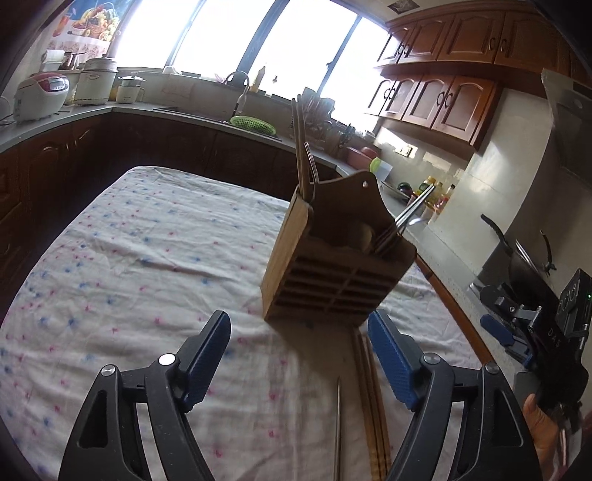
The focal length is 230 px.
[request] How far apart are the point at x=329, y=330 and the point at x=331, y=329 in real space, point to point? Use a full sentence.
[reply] The actual distance between the point at x=329, y=330 and the point at x=331, y=329 is close to 0.3 cm.
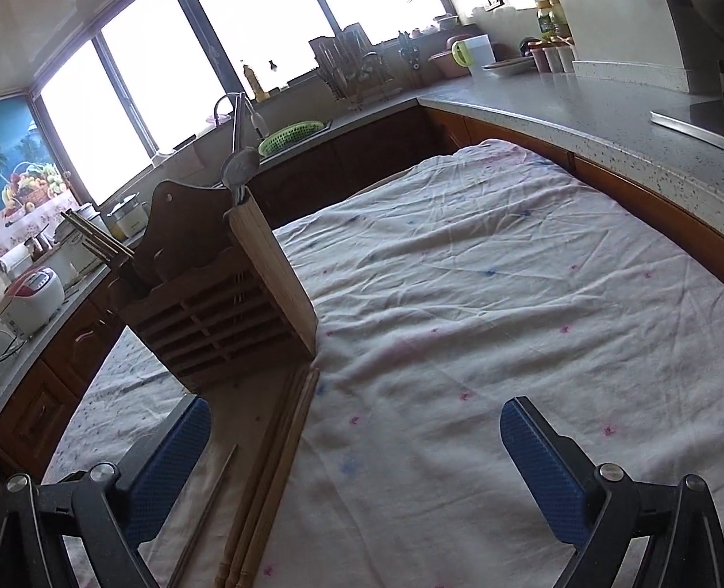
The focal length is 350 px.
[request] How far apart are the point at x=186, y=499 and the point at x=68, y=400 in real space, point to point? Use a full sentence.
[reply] The actual distance between the point at x=186, y=499 and the point at x=68, y=400 is close to 108.3 cm.
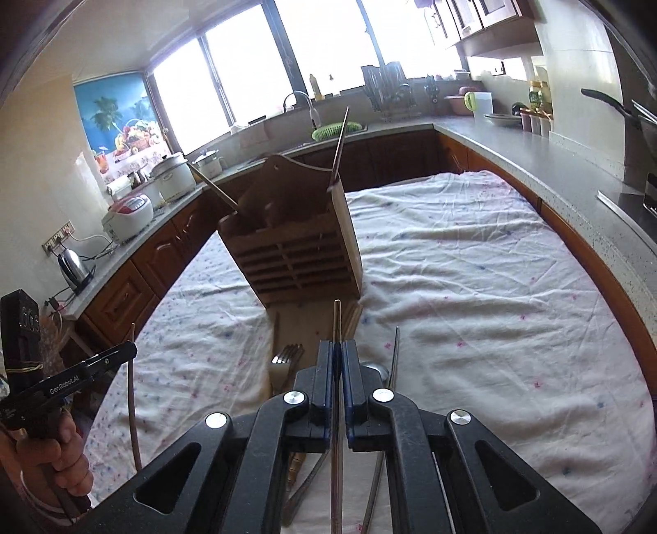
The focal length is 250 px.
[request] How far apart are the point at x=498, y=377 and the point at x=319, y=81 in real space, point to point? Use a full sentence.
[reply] The actual distance between the point at x=498, y=377 and the point at x=319, y=81 is close to 195.3 cm.
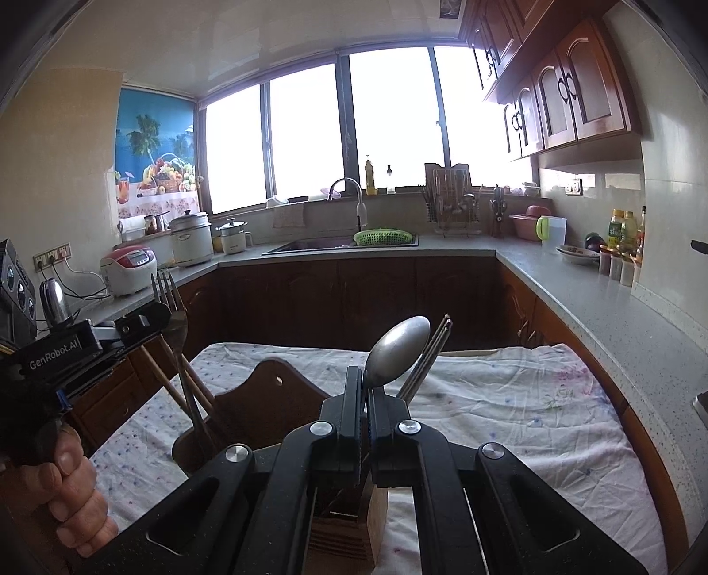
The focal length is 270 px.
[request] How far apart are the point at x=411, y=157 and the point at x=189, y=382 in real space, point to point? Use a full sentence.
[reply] The actual distance between the point at x=411, y=157 and the point at x=189, y=382 is close to 183.7 cm.
